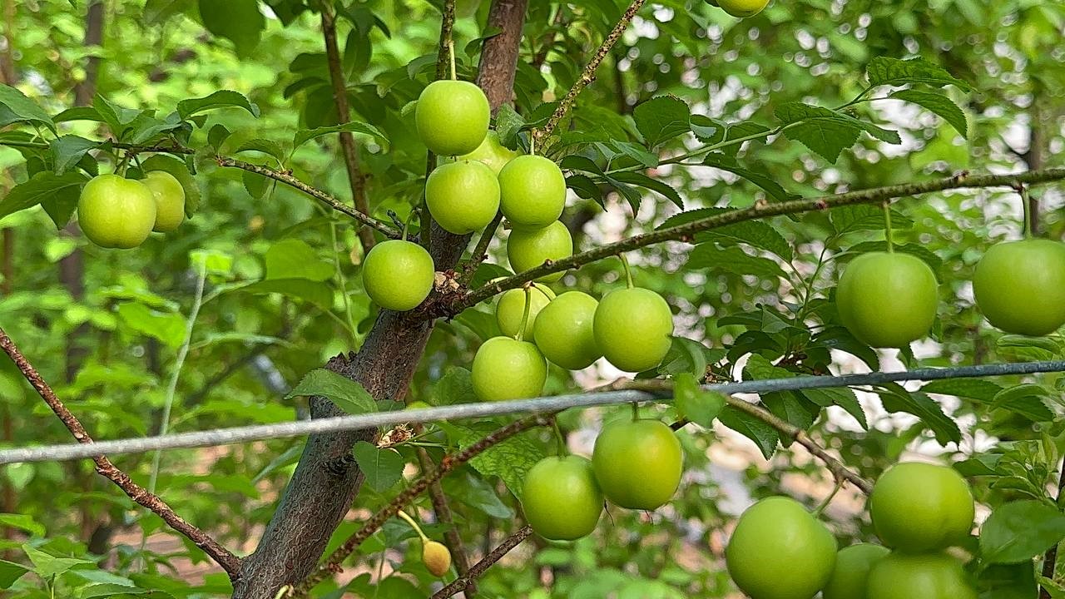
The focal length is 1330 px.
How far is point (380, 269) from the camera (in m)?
0.58
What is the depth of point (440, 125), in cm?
56.1
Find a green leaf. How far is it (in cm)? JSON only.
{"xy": [911, 74], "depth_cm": 57.4}
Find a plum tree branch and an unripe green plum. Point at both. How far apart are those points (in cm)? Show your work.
Plum tree branch: pixel (411, 495), depth ≈ 48.8 cm
Unripe green plum: pixel (887, 299), depth ≈ 45.7 cm
Gap across the image ≈ 18.1 cm
Depth gap = 48.8 - 45.7 = 3.1 cm
Distance = sqrt(gap across the image^2 + depth gap^2) = sqrt(18.1^2 + 3.1^2) = 18.4 cm
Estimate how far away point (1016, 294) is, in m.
0.45
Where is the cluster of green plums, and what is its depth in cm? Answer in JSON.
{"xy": [567, 337], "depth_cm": 54.8}
